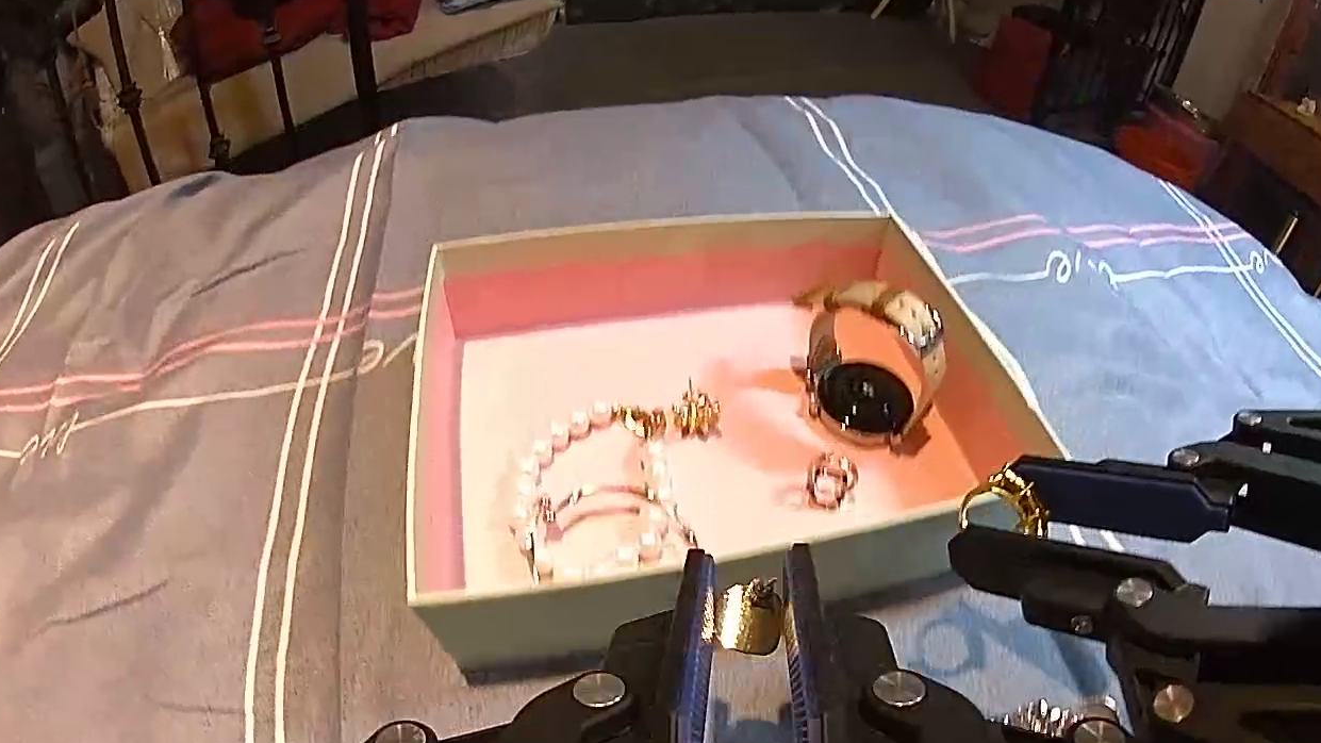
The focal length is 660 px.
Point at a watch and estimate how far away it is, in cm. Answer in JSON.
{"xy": [872, 390], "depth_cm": 26.1}
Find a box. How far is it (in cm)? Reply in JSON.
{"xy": [535, 328], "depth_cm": 27.0}
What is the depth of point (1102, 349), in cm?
30.9
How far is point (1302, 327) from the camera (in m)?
0.370
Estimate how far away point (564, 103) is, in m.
1.591
